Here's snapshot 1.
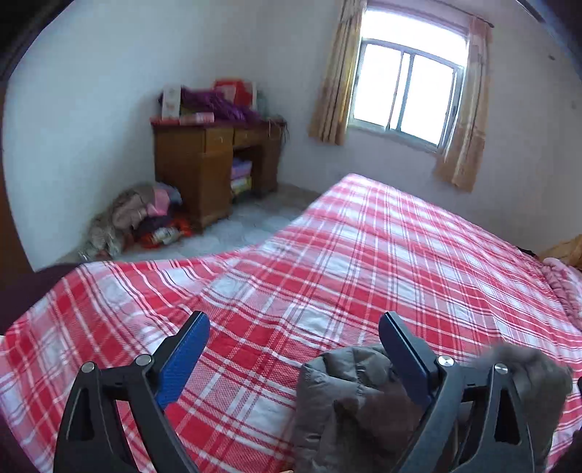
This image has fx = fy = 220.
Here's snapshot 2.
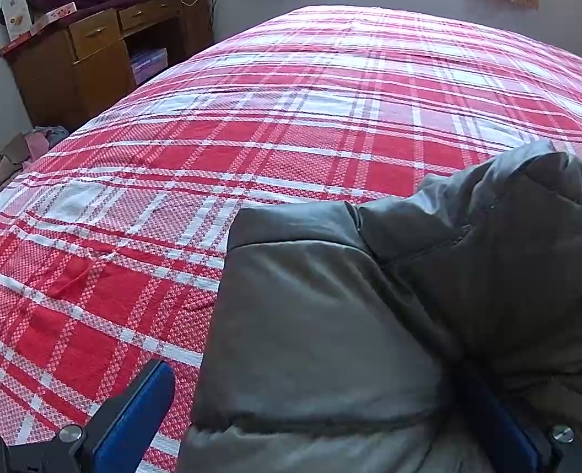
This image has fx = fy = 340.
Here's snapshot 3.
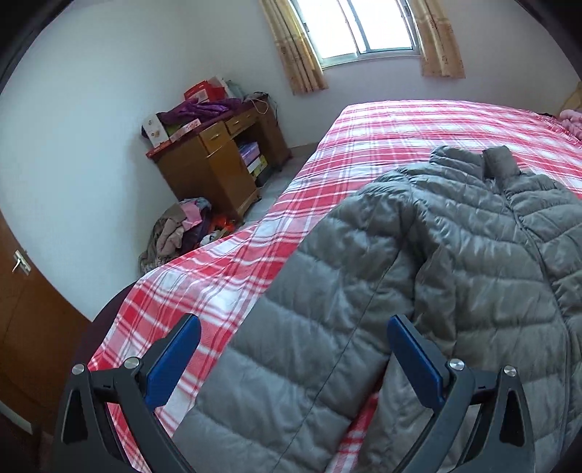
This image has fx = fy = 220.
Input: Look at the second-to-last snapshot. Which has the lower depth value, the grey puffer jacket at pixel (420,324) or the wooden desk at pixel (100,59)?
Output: The grey puffer jacket
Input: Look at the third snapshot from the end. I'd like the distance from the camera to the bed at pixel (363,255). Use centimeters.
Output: About 53.9 centimetres
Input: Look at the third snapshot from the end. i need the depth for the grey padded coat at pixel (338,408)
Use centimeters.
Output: About 19.2 centimetres
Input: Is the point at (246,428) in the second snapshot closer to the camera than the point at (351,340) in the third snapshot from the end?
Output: Yep
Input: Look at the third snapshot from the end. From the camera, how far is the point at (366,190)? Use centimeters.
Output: About 105.3 centimetres
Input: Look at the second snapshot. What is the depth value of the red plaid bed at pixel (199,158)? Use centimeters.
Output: About 24.3 centimetres
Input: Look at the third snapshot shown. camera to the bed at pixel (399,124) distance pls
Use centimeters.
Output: About 61.0 centimetres
